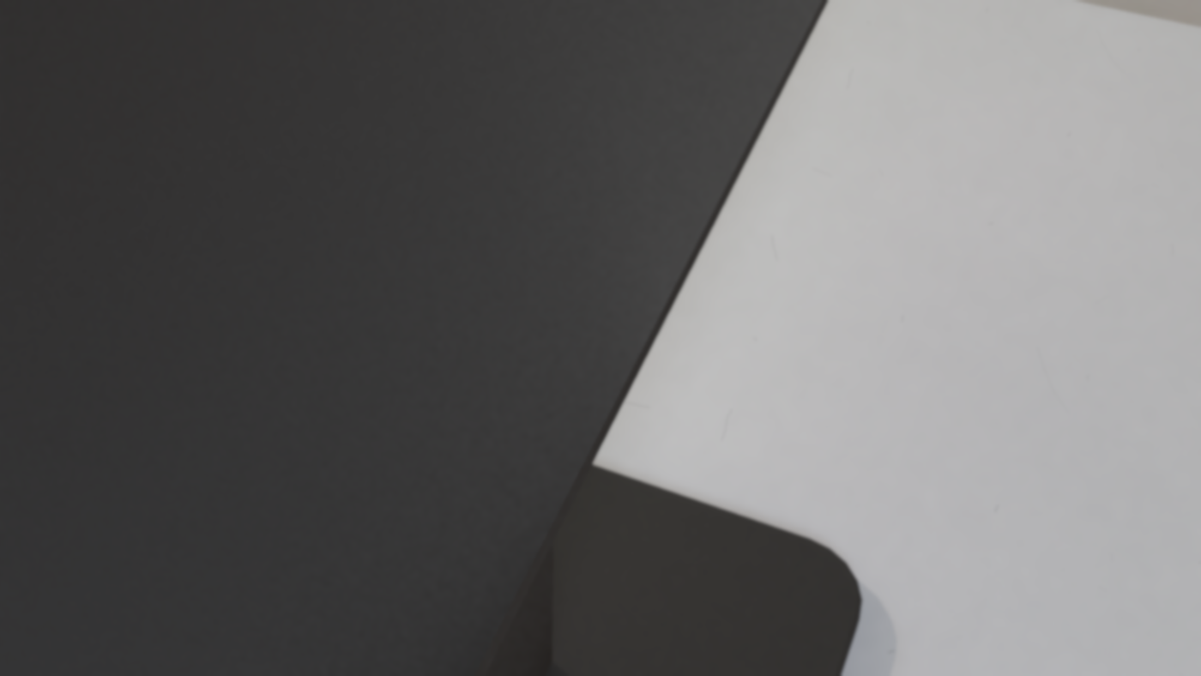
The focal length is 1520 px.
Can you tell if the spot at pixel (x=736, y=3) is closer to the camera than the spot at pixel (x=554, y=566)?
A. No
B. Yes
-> B.
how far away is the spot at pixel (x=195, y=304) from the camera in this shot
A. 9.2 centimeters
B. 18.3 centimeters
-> B.
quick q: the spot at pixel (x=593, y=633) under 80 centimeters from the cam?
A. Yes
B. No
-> A.
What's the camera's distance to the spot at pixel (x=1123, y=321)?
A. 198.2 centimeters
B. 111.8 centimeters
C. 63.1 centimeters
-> C.
